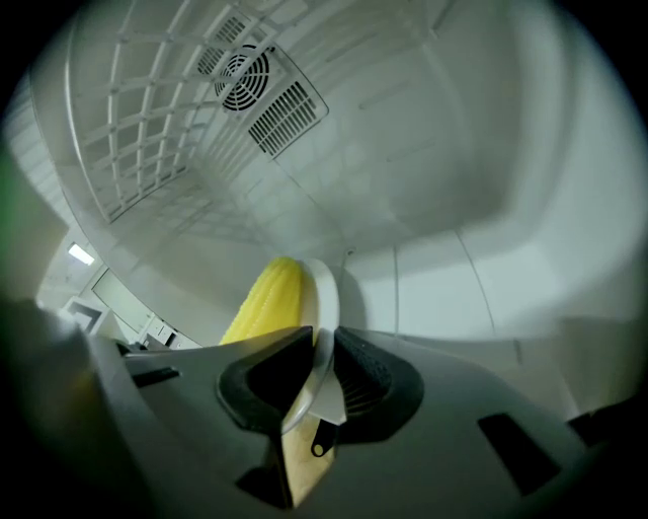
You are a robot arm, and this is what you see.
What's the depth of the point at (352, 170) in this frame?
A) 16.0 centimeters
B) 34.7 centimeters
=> A
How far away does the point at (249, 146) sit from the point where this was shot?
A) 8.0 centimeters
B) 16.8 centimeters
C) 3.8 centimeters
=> B
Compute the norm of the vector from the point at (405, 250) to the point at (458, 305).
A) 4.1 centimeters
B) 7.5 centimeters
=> B
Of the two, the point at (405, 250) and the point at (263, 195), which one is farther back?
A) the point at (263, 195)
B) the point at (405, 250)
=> A
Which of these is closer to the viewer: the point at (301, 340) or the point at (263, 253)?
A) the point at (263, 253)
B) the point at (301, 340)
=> B
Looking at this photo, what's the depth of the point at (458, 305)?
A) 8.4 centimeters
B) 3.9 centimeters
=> A
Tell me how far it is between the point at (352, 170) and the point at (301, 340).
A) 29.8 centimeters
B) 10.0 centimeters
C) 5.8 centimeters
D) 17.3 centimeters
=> D
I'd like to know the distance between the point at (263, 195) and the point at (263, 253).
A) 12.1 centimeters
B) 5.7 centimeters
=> A
